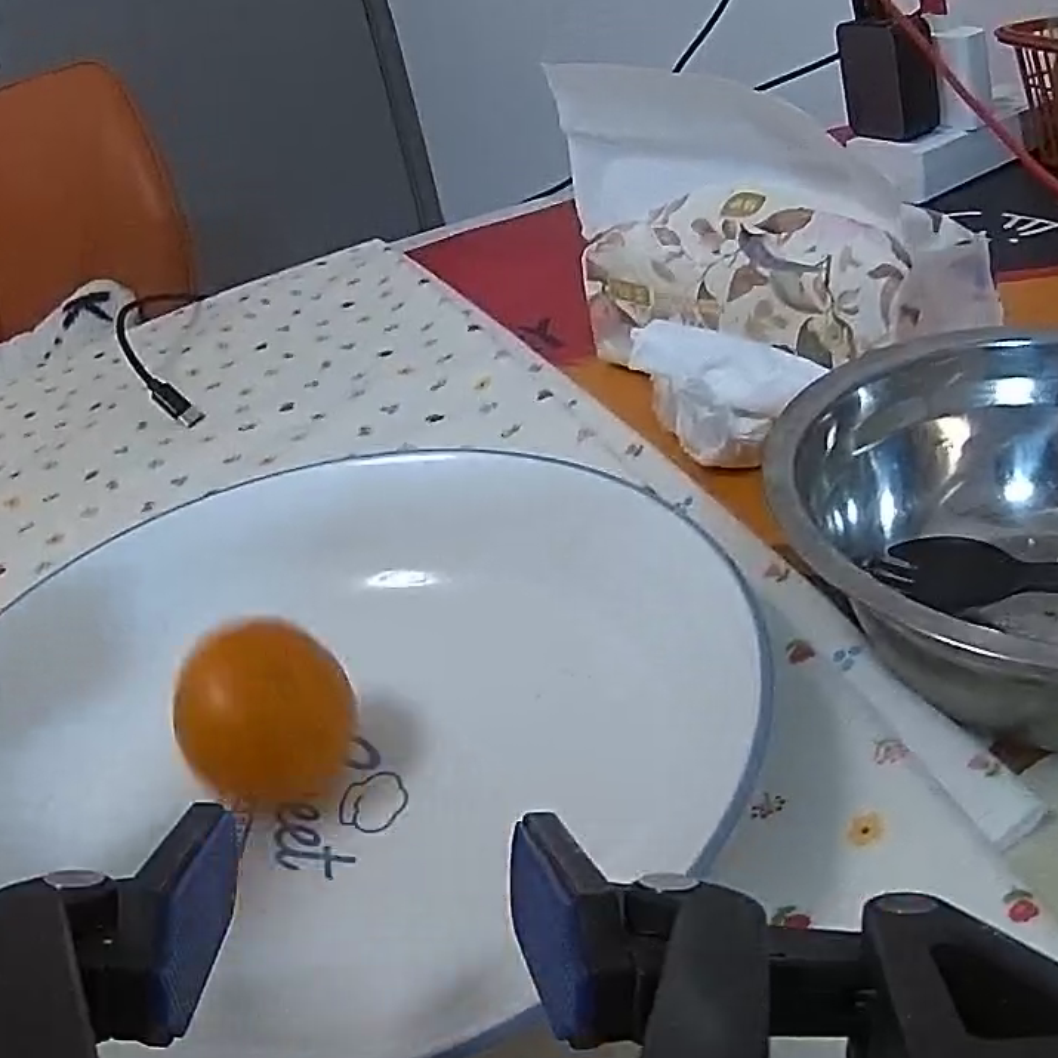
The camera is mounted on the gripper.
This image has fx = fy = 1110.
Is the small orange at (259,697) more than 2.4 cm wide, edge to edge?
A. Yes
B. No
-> A.
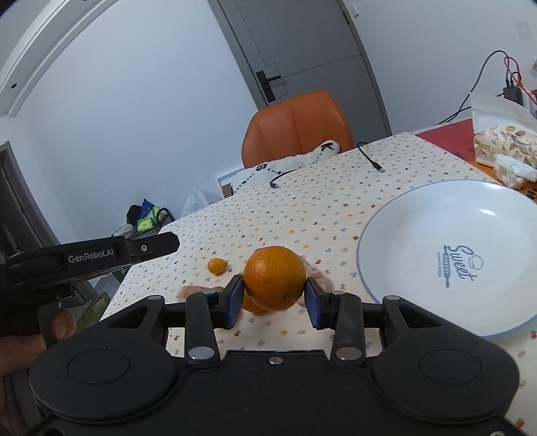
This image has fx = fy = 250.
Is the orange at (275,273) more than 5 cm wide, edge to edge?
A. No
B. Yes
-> A.
